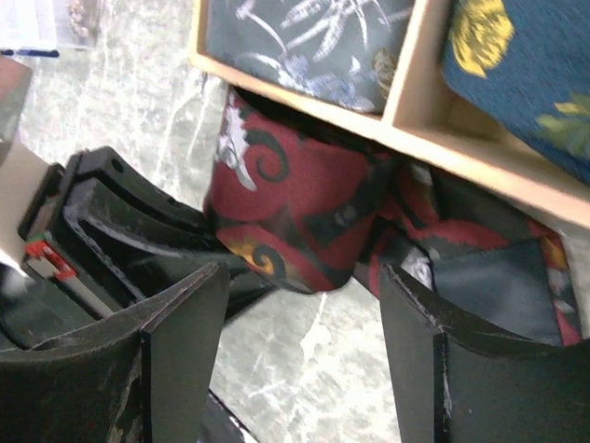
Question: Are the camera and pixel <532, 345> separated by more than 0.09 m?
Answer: No

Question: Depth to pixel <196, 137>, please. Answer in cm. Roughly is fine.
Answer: Approx. 29 cm

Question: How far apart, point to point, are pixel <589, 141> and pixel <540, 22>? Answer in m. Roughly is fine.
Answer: Approx. 0.03 m

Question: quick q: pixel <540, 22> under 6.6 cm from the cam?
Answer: No

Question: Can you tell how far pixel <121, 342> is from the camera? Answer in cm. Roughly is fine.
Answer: Approx. 8 cm

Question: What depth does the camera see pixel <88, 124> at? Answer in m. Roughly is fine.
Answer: Approx. 0.40 m

